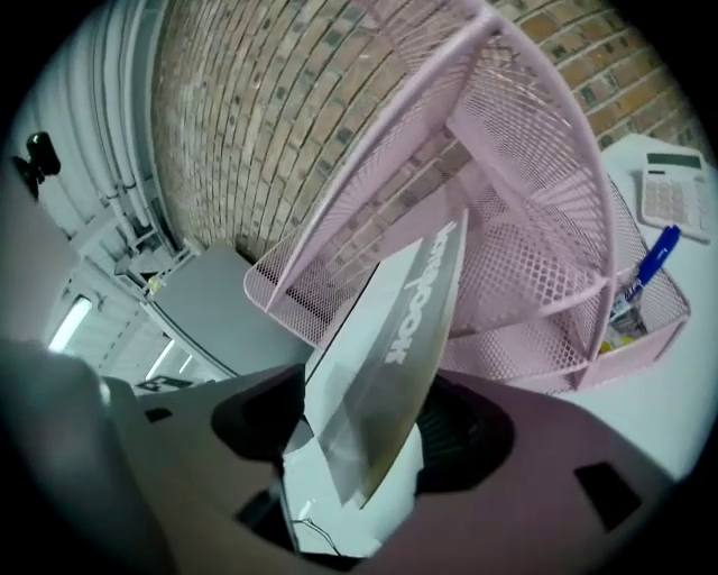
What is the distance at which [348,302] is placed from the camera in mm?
791

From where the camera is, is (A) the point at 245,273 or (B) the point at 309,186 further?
(A) the point at 245,273

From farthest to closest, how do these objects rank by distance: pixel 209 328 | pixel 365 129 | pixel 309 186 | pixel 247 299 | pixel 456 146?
pixel 247 299 > pixel 209 328 > pixel 309 186 > pixel 365 129 > pixel 456 146

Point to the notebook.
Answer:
[394,337]

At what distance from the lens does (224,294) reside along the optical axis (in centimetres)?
70.5

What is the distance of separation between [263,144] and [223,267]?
0.628 metres

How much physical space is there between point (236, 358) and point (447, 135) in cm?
105.8

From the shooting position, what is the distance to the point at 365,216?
0.489 m

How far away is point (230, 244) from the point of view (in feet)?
2.996

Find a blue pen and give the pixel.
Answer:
(651, 264)

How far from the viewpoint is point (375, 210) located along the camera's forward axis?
46.5cm

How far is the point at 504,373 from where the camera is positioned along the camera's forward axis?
93 millimetres

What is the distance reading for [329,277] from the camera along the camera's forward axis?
2.520 ft

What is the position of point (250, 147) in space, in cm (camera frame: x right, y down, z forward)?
(-36.5, -46.6, 42.9)

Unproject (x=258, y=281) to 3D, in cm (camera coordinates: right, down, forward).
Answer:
(-10.9, -0.3, 17.2)

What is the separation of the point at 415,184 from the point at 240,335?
904 millimetres

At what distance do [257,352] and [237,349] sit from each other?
9.5cm

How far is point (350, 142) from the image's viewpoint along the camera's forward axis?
0.352 m

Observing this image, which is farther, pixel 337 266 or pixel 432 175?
pixel 337 266
